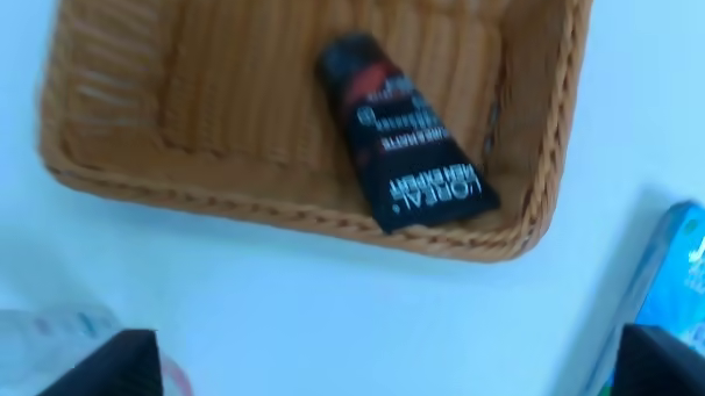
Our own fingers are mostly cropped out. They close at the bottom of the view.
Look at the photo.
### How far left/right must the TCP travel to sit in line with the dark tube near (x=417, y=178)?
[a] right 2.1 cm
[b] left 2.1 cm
a

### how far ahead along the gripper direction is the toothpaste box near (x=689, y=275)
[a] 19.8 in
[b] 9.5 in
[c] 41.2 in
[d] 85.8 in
b

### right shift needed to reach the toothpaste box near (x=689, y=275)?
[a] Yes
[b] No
a

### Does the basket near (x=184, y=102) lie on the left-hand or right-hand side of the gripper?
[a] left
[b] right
a

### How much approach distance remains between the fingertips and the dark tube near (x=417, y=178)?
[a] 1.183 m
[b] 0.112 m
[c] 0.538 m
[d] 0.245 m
d

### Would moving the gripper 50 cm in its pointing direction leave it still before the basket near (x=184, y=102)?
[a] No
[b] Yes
a

